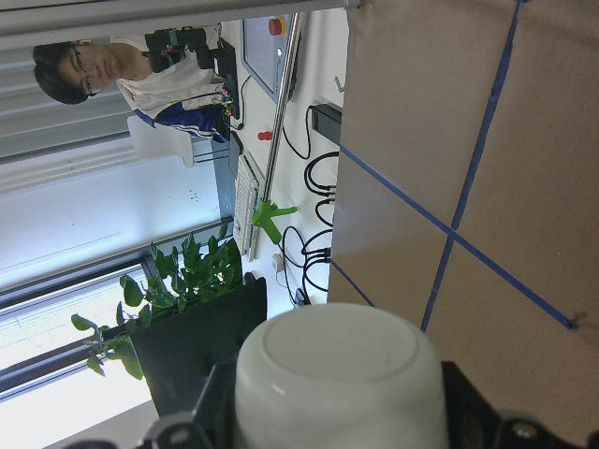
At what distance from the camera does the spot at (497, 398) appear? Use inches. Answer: That's 21.1in.
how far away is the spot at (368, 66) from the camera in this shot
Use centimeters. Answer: Approximately 55.7cm.
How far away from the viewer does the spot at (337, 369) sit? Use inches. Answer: The camera is 4.5in from the spot at (337, 369).
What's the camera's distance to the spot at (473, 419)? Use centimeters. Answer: It's 11.6cm away.
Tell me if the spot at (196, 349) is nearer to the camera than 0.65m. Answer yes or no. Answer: no
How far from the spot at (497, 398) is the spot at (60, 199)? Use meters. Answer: 3.513m
